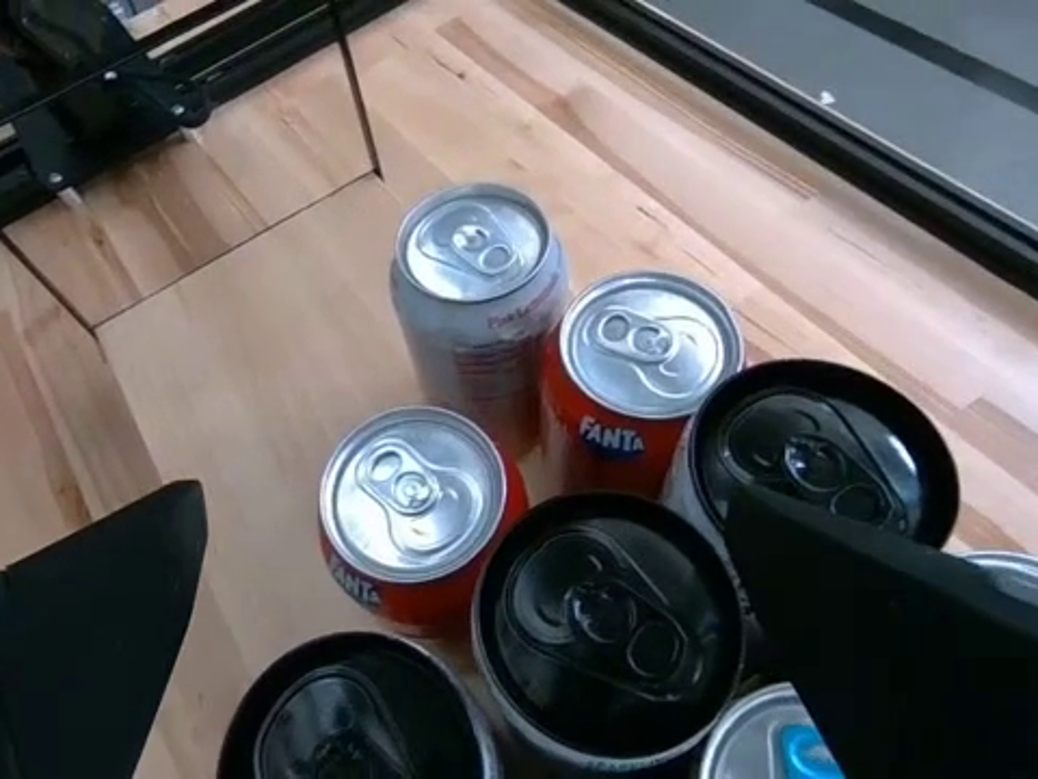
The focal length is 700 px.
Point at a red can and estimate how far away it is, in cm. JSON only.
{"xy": [420, 498], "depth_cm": 20.2}
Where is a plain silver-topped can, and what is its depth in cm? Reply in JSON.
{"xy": [766, 745], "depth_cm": 15.0}
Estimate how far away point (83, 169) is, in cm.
53.7
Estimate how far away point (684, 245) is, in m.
0.43
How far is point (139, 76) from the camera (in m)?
0.55
